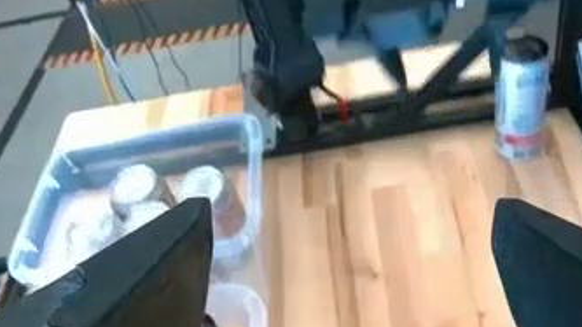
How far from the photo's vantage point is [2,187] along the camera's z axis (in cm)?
227.9

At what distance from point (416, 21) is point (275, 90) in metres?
0.40

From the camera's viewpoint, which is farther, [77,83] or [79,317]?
[77,83]

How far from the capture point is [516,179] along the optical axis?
682mm

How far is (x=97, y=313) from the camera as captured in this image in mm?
64

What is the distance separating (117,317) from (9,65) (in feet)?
10.68

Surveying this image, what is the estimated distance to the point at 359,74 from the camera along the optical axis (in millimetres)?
875

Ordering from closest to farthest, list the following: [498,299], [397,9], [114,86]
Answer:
[397,9]
[498,299]
[114,86]

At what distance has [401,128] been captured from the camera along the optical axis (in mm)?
765

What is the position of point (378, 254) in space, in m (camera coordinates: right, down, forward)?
(0.101, 0.103, 0.656)

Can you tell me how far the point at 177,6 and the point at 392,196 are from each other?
2.49m

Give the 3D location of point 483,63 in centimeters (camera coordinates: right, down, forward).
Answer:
(28.6, -14.8, 82.6)

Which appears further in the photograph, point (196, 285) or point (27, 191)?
point (27, 191)

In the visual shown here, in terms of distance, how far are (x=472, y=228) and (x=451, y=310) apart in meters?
0.11

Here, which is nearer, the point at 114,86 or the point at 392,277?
the point at 392,277

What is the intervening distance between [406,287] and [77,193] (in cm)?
40.5

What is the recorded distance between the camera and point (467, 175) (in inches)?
27.56

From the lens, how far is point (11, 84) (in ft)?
9.18

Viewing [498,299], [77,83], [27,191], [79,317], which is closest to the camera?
[79,317]

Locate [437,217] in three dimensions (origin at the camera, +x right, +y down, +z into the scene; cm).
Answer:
(17.4, 6.3, 67.1)

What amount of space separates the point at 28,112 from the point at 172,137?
2.19m

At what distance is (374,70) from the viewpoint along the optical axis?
2.868 ft

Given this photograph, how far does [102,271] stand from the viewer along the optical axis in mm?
75
